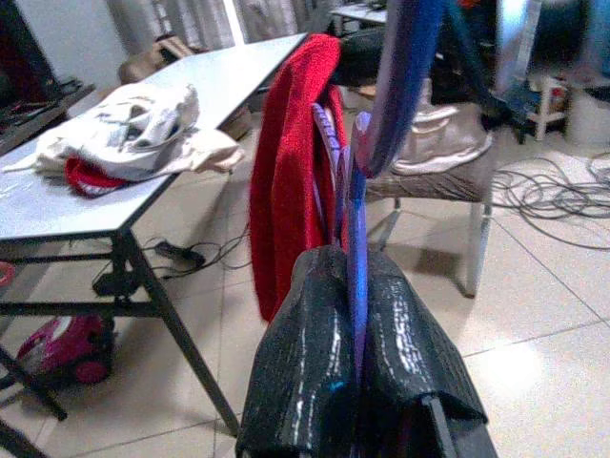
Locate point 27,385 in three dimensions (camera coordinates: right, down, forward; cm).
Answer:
(-73.8, 41.6, 102.1)

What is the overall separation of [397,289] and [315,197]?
3.79 inches

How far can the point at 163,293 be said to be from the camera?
2.481 feet

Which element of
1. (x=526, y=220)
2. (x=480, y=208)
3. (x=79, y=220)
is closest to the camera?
(x=79, y=220)

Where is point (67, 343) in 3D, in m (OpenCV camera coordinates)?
(-0.710, 0.345, 1.143)

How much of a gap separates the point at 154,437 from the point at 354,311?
1166 millimetres

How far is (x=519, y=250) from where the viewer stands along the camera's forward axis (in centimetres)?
128.8

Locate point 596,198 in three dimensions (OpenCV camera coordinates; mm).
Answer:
(1055, -102, 1415)

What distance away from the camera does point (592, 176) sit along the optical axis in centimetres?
152.4

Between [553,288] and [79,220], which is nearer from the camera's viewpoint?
[79,220]

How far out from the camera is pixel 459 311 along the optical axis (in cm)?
114.6

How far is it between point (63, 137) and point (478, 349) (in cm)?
110.0

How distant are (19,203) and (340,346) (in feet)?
2.98

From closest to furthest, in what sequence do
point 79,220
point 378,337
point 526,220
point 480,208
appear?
point 378,337, point 79,220, point 480,208, point 526,220

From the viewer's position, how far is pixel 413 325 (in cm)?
6.3

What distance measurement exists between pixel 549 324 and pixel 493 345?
17.0cm

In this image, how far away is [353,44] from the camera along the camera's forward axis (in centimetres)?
21.8

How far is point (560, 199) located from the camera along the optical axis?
1447 mm

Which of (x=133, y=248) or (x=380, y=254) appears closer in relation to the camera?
(x=380, y=254)

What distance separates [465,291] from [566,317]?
10.41 inches

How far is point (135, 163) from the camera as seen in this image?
691 mm

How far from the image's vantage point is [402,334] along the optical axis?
61mm

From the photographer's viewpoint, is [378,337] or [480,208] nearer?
[378,337]
